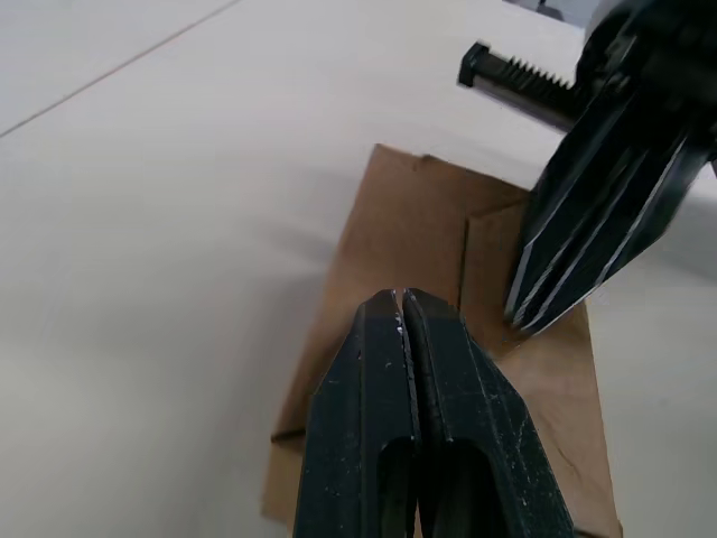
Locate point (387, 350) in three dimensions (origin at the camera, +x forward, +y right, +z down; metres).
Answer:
(0.069, 0.004, 0.013)

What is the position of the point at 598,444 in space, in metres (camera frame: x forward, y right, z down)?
(0.098, 0.054, 0.040)

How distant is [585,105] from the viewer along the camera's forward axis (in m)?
0.125

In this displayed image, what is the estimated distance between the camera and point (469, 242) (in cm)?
11.9

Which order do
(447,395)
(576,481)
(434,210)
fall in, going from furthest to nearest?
(434,210)
(576,481)
(447,395)

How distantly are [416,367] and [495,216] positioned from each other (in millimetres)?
73

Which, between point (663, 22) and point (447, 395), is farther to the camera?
point (663, 22)

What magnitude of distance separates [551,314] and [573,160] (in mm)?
38

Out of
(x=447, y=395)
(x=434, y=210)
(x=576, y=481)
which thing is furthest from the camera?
(x=434, y=210)

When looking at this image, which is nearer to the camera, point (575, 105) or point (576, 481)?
point (576, 481)

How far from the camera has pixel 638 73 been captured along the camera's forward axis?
0.105m

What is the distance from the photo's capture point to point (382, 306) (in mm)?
80

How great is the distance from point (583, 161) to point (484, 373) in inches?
2.55

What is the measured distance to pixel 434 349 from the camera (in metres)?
0.067

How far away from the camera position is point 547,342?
0.104 m

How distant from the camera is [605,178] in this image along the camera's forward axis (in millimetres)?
102

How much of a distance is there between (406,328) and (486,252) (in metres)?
0.052

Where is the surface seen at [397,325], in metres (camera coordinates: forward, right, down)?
(0.074, 0.006, 0.010)

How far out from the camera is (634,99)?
0.347 feet

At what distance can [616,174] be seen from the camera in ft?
0.336

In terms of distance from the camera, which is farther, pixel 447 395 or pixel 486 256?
pixel 486 256

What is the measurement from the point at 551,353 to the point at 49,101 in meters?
0.258

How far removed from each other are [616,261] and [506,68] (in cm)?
7.5
